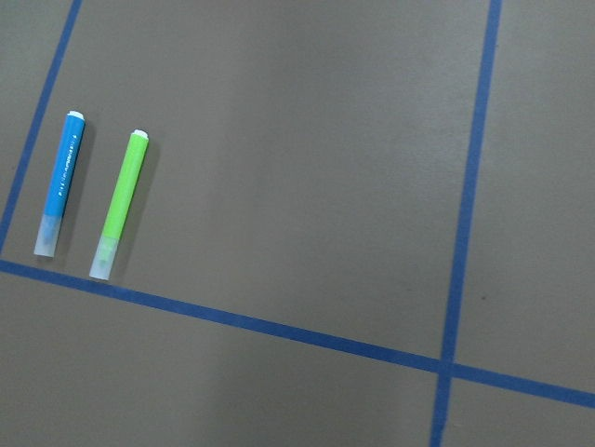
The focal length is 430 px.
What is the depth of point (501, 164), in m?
0.348
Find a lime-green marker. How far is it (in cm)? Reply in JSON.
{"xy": [139, 139], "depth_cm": 38.1}
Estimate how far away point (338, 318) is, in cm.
33.9
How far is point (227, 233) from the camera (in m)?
0.365
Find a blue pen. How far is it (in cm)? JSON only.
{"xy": [72, 129], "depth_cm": 39.2}
